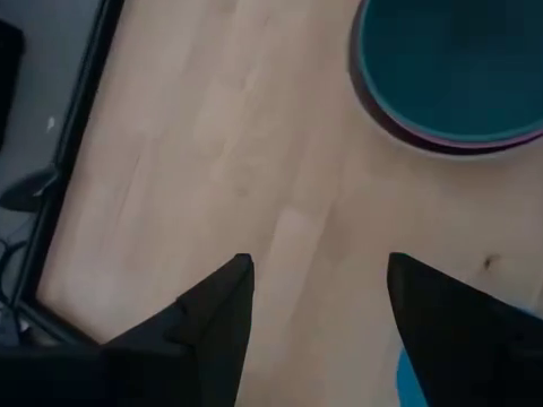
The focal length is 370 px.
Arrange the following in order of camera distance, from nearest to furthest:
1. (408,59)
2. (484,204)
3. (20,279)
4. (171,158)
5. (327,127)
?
(408,59) → (484,204) → (327,127) → (171,158) → (20,279)

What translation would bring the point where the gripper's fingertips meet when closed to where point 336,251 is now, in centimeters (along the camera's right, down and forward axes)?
(4.3, 2.4, 22.2)

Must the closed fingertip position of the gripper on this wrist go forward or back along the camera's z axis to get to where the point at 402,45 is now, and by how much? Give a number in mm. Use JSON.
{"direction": "forward", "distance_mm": 138}

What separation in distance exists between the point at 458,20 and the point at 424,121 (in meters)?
0.084

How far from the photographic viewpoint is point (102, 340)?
45.2cm

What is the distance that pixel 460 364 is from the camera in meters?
0.068

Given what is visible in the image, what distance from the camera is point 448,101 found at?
0.232m

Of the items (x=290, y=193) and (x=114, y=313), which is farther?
(x=114, y=313)

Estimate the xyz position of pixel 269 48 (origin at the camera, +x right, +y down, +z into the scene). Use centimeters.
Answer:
(-0.1, -16.0, 37.7)

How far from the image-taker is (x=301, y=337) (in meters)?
0.341

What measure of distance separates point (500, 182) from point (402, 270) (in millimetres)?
237

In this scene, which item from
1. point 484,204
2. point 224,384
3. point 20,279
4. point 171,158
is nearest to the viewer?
point 224,384

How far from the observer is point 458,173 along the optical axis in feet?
0.953

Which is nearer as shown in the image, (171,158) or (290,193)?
(290,193)

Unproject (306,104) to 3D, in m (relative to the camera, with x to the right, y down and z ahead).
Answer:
(0.034, -0.096, 0.354)

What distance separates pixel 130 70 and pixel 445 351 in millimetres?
481

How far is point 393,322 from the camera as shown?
0.305 metres

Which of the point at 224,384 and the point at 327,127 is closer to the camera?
the point at 224,384

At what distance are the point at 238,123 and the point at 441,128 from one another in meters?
0.220

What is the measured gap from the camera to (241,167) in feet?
1.251

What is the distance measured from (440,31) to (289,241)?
21.3 cm

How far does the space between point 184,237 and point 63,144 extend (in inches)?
8.48

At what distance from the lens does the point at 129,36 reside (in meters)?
0.467

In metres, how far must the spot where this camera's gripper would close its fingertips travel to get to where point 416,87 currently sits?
0.180

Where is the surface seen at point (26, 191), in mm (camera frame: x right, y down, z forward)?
(-312, -15, 481)

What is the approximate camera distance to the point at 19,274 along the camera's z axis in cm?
50.0

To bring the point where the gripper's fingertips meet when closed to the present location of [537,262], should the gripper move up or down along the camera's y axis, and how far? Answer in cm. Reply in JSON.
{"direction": "down", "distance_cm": 2.5}
